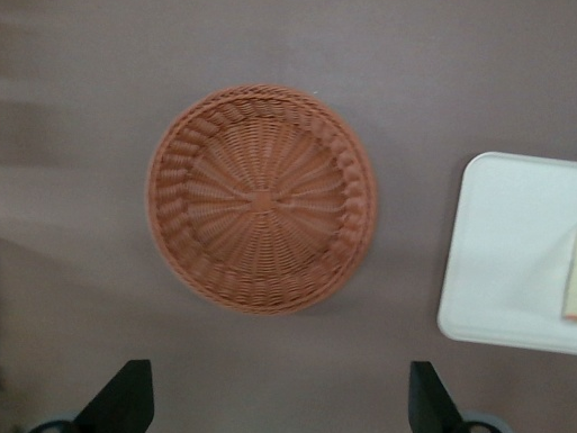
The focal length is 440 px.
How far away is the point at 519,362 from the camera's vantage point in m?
0.611

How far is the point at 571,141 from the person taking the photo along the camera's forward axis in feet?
1.827

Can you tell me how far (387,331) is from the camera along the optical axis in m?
0.623

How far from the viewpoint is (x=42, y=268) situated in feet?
2.173

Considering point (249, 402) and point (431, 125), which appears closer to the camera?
point (431, 125)

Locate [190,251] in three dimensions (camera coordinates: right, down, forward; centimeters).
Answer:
(-13.3, 4.8, 60.6)

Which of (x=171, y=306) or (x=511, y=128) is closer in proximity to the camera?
(x=511, y=128)

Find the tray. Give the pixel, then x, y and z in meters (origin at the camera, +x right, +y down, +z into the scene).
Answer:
(517, 246), at (0.318, 0.042, 0.583)

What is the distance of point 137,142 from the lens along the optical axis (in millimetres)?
618

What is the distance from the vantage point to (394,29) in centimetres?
56.0

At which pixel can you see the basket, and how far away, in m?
(262, 198), 0.596 m

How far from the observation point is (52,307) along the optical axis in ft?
2.200

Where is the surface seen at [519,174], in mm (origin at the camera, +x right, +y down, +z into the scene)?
(311, -56, 568)

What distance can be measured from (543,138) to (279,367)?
49.1 centimetres

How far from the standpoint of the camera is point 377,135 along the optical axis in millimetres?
582

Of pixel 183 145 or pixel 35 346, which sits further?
pixel 35 346

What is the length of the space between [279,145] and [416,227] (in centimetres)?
21.9

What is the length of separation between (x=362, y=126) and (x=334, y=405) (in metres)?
0.414

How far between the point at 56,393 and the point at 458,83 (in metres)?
0.748
